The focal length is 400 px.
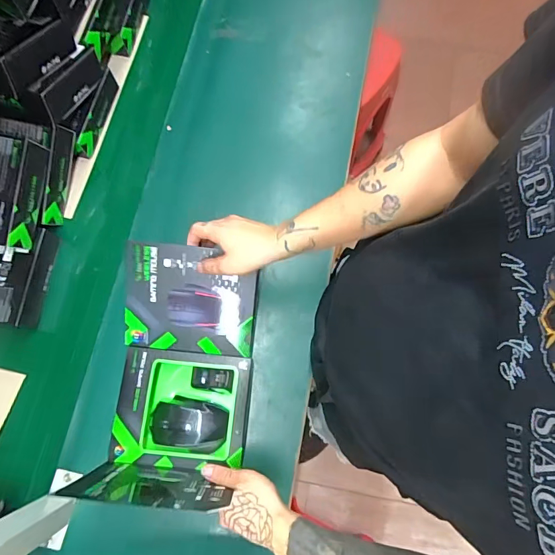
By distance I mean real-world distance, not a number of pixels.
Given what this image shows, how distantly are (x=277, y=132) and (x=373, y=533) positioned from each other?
1163 millimetres

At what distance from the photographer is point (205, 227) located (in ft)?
1.678

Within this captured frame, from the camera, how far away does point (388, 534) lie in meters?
1.186

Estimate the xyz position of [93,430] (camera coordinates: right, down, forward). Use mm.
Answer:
(-285, 237, 615)

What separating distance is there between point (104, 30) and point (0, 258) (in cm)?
42.6

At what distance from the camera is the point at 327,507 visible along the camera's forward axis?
1221 millimetres

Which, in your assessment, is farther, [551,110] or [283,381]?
[283,381]

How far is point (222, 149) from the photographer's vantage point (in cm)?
82.9

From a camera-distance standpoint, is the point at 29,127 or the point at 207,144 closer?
the point at 29,127

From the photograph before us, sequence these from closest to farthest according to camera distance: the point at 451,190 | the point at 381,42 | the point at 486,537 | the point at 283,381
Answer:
1. the point at 486,537
2. the point at 451,190
3. the point at 283,381
4. the point at 381,42

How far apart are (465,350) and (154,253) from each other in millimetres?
409

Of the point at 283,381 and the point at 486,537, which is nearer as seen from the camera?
the point at 486,537

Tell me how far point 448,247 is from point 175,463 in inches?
17.84

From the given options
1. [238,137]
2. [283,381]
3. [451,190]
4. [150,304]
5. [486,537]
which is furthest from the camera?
[238,137]

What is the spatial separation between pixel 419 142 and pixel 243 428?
430 mm

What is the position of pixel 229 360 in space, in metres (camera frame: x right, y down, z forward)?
(-0.070, 0.121, 0.580)

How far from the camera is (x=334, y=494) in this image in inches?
48.42

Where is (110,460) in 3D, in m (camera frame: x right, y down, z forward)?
(-0.227, 0.249, 0.541)

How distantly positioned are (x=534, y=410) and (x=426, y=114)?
1.780 metres

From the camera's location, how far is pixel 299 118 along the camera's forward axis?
2.525 ft

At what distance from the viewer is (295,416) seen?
64.3cm

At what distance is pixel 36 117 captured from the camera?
0.583 m

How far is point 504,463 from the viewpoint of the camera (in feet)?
0.723
